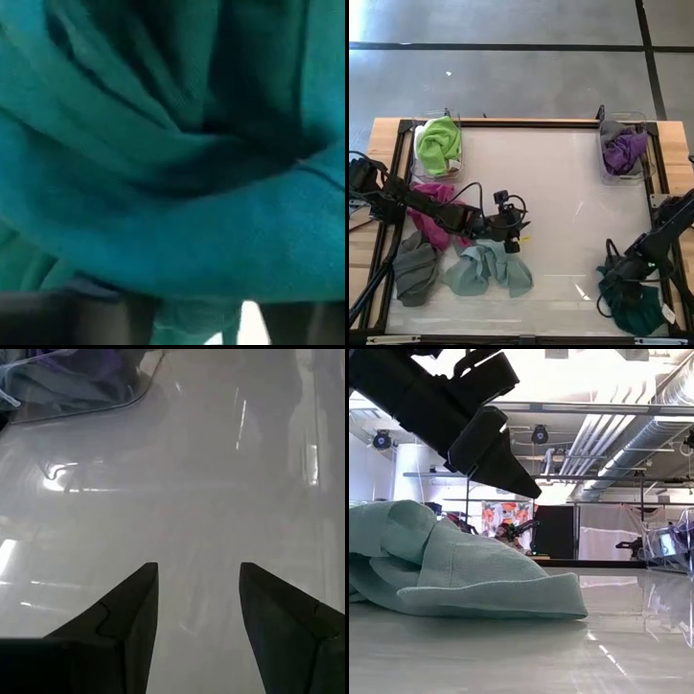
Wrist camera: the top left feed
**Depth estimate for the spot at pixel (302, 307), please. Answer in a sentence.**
It's about 0.066 meters away.

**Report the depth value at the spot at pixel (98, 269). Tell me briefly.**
0.065 meters from the camera.

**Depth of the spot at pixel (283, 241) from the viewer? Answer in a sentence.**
I'd estimate 0.060 meters.

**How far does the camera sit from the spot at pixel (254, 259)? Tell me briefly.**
0.062 meters.

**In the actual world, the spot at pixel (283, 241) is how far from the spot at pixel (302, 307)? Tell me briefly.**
Close to 0.018 meters.

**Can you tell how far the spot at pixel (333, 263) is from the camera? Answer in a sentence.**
The camera is 0.056 meters from the spot at pixel (333, 263).

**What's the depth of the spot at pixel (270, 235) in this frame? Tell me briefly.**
Roughly 0.062 meters.

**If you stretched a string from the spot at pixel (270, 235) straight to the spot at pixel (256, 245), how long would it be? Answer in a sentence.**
It comes to 0.004 meters.

